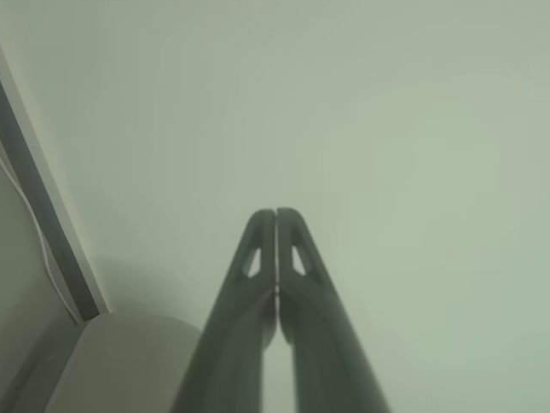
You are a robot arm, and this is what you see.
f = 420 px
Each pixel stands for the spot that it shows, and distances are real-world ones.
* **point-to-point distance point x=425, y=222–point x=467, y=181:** 10.4 centimeters
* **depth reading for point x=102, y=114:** 67.4 centimeters
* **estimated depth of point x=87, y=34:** 60.3 centimeters
